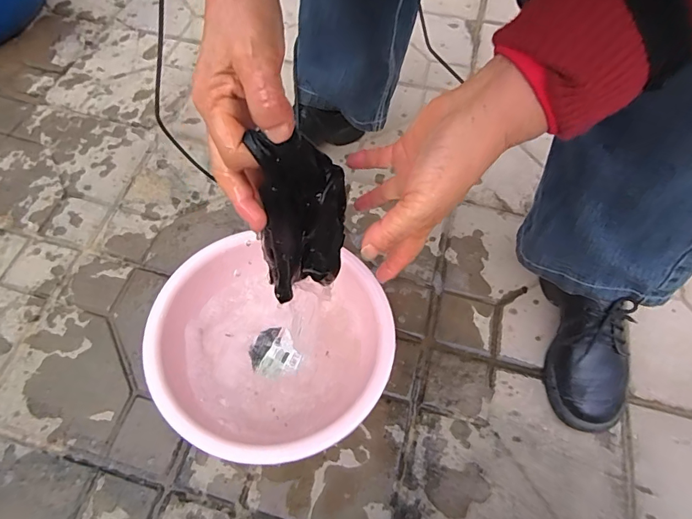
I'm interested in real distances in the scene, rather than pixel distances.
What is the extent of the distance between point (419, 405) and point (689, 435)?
13.37 inches

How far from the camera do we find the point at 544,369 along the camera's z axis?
22.98 inches

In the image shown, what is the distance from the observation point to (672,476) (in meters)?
0.544

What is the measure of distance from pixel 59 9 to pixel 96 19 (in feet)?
0.302

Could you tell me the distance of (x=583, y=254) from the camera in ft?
1.585

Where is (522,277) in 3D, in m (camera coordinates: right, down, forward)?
(0.256, 0.028, 0.654)

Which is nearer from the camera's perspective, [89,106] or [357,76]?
[357,76]

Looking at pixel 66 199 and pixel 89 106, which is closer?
pixel 66 199

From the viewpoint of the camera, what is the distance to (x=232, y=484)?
48.4 centimetres

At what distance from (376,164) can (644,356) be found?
49.8 cm

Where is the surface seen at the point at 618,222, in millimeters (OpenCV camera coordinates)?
(260, -35, 436)

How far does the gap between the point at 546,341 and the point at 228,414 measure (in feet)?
1.399

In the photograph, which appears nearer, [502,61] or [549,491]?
[502,61]

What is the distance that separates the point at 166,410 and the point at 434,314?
36.3cm

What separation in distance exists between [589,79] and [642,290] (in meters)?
0.379

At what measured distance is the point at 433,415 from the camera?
54.4 cm

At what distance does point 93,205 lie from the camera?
26.49 inches

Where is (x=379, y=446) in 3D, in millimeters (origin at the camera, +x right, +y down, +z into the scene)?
(39, 221, 514)

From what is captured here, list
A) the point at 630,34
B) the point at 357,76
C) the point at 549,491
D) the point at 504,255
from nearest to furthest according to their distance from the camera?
the point at 630,34 < the point at 549,491 < the point at 357,76 < the point at 504,255

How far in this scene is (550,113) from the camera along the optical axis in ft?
0.792

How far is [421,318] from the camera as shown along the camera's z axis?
60.6 cm

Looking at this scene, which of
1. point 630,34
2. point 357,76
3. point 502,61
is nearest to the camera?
point 630,34

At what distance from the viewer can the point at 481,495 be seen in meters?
0.504
